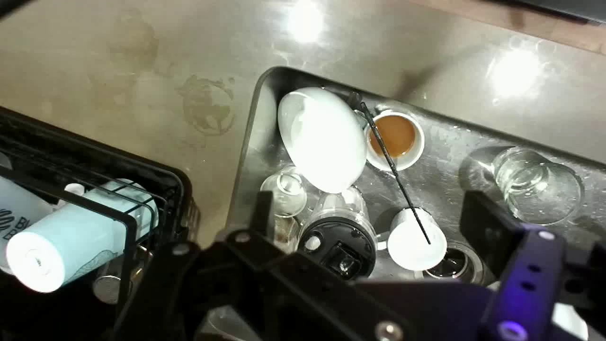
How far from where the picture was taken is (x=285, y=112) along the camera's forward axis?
0.560 metres

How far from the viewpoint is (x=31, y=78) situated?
19.58 inches

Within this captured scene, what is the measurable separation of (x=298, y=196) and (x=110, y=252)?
304 millimetres

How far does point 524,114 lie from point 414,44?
143mm

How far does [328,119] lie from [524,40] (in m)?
0.269

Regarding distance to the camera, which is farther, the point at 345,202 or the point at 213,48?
the point at 345,202

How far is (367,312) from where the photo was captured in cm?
7.4

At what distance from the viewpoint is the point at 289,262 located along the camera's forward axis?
9.5cm

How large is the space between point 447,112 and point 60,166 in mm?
545

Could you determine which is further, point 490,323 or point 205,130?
point 205,130

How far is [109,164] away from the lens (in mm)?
512

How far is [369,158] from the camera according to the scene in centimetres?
62.7

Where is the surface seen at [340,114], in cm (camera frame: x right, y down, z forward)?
(5.5, -9.0, 54.3)

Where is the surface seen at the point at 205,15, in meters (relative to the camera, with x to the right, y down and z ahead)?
(-0.121, -0.190, 0.421)

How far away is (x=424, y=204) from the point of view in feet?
2.196

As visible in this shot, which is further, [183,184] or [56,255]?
[183,184]

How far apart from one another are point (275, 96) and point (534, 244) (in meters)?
0.452

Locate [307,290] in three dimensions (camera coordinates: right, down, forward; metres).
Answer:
(0.001, 0.029, 0.084)

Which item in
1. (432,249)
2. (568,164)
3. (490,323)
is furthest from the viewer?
(432,249)

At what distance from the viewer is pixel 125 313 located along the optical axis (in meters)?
0.084

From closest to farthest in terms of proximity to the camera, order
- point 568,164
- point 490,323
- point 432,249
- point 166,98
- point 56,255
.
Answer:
point 490,323 < point 56,255 < point 166,98 < point 568,164 < point 432,249

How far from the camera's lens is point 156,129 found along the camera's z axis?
1.569ft

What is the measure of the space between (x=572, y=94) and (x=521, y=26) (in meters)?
0.089
